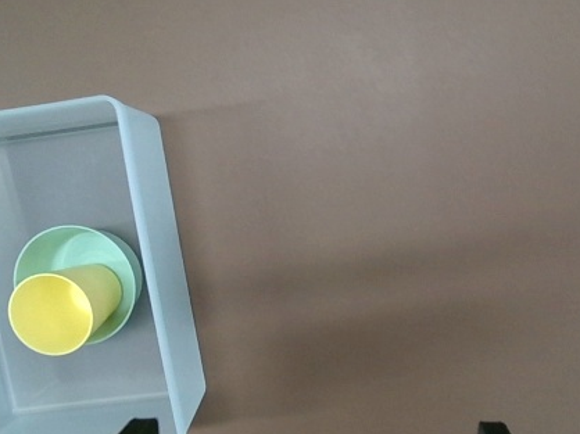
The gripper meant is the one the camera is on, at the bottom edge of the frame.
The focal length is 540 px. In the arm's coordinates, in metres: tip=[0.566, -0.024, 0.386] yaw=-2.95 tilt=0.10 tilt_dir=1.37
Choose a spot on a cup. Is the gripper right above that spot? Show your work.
Cup: at (60, 307)
Spot straight below the gripper: (360, 218)
Gap right in the picture: about -0.270 m
Gap up in the picture: about -0.062 m
Picture right, in the arm's axes = (cos(yaw), sin(yaw)) = (cos(-2.95), sin(-2.95)) = (-0.982, -0.190)
Picture up, in the arm's axes = (-sin(yaw), cos(yaw)) = (0.190, -0.982)
Move = gap right * picture right + gap up * picture up = -0.270 * (-0.982, -0.190) + (-0.062) * (0.190, -0.982) = (0.253, 0.112) m
Goal = tip + move = (0.566, -0.024) + (0.253, 0.112) = (0.819, 0.088) m
Distance to move = sqrt(0.253^2 + 0.112^2) = 0.277 m
Lined up (within 0.02 m)? 0.277 >= 0.02, so no
